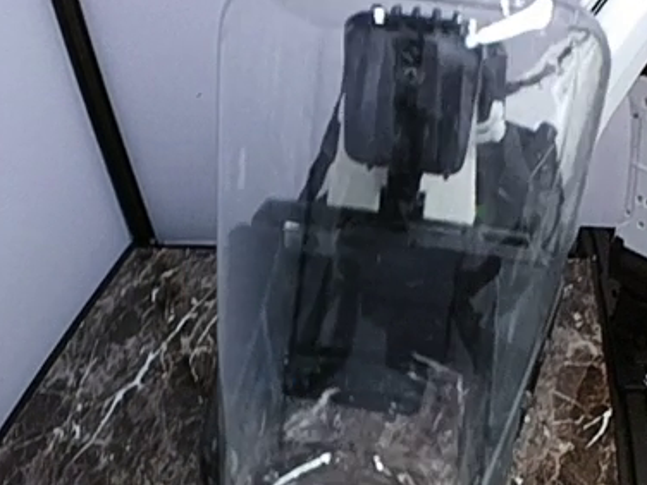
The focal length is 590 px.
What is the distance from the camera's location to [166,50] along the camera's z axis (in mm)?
819

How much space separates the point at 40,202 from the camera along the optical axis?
0.77 metres

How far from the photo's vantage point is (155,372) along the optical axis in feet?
2.31

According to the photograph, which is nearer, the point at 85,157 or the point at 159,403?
the point at 159,403

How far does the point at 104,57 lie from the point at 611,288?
2.594ft

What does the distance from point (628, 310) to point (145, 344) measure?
0.60 meters

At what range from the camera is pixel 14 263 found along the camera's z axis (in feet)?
2.35

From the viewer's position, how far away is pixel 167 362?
0.72 meters

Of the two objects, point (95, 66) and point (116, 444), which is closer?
point (116, 444)

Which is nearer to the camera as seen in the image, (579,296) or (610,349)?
(610,349)

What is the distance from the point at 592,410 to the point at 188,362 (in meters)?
0.48

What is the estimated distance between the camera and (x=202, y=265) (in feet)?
2.90

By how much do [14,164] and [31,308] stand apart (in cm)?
20.1

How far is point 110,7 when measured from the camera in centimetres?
79.4

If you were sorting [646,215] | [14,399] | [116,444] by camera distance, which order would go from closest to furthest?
[646,215] → [116,444] → [14,399]

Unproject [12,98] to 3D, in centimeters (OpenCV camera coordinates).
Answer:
(-41.5, -20.1, 70.7)

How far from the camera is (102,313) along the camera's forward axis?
81.8cm

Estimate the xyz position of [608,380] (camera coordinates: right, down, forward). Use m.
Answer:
(0.318, 0.148, 0.592)

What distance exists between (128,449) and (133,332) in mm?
202

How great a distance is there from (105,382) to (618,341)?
2.070 feet

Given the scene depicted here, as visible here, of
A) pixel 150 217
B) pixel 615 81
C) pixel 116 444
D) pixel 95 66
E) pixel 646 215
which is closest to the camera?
pixel 615 81

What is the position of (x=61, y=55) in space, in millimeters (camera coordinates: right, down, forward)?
(-391, -288, 803)

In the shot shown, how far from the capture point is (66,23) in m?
0.79
